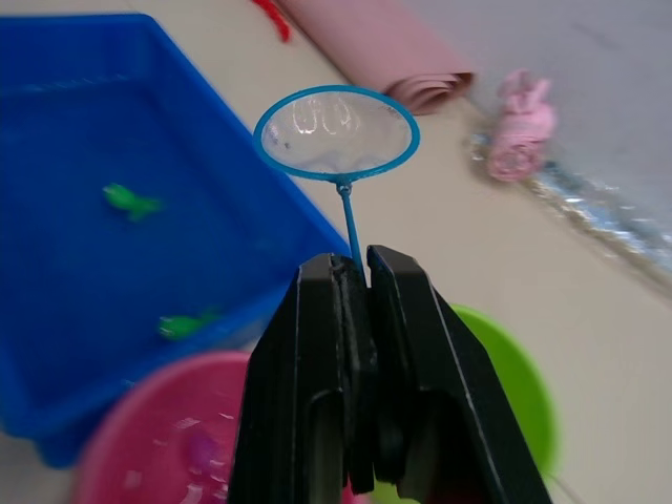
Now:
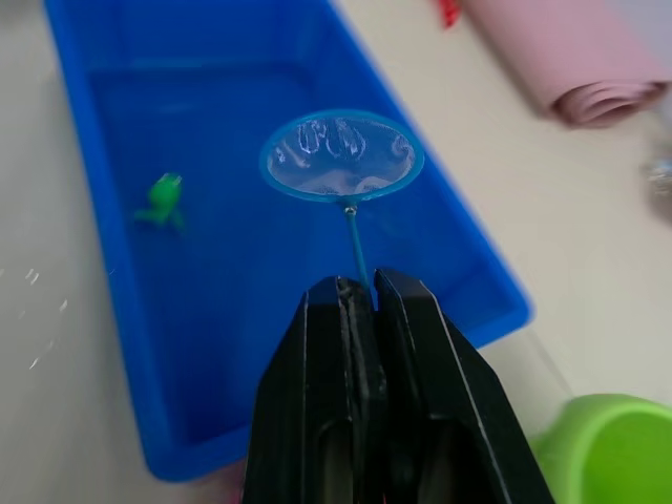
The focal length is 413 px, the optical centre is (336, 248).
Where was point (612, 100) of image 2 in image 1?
[430, 89]
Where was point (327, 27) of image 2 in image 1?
[157, 46]
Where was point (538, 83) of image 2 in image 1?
[366, 81]
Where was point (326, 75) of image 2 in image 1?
[165, 89]
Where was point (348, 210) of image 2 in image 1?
moved
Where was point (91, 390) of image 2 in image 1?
out of view
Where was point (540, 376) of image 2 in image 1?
hidden
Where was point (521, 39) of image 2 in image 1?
[347, 45]
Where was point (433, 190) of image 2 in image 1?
[271, 176]
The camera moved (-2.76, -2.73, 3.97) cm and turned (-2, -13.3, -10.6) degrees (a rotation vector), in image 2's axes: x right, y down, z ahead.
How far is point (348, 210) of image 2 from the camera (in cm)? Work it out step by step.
Match in image 1: it moved, so can't triangulate
Estimated depth ≈ 19.5 cm
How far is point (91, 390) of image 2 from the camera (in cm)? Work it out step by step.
Match in image 1: out of view, so can't triangulate
Estimated depth ≈ 22.4 cm
